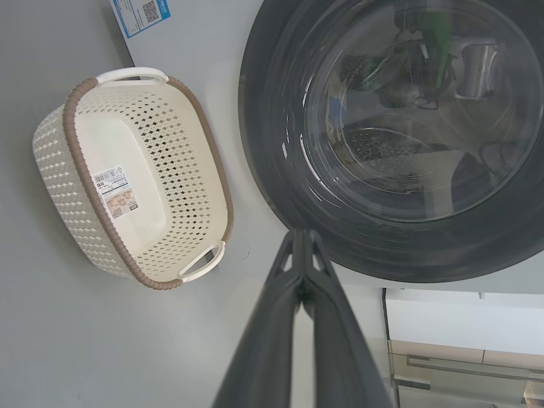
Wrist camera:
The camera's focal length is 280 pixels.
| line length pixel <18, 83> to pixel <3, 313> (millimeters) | 311 |
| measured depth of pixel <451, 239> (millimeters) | 377 |
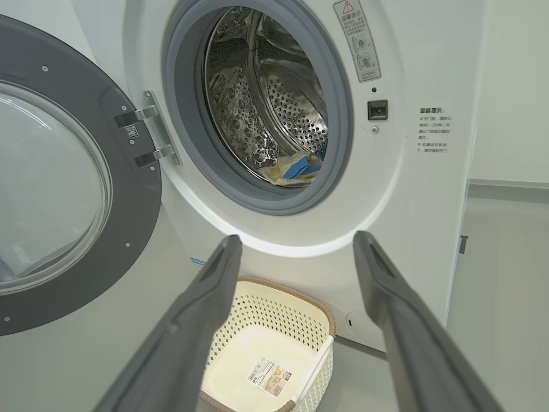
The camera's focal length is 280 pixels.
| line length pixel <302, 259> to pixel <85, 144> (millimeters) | 383 |
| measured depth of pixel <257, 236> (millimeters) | 555 |
